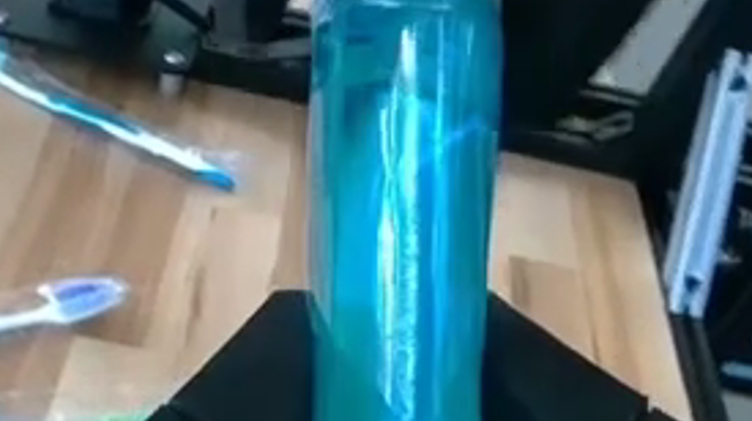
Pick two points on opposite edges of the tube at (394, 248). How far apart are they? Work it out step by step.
Real size ≈ 1.8 cm
Edges: (311, 246), (489, 251)
Size in pixels = √((489 − 311)² + (251 − 246)²) = 178 px
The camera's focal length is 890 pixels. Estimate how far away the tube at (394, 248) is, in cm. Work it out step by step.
Depth = focal length × real size ÷ size in pixels = 890 × 1.8 ÷ 178 = 9.0 cm
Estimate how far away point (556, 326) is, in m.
0.486
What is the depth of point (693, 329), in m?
0.506
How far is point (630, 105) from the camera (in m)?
0.593
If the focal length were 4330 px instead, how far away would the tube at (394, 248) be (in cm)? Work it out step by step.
Depth = focal length × real size ÷ size in pixels = 4330 × 1.8 ÷ 178 = 43.8 cm
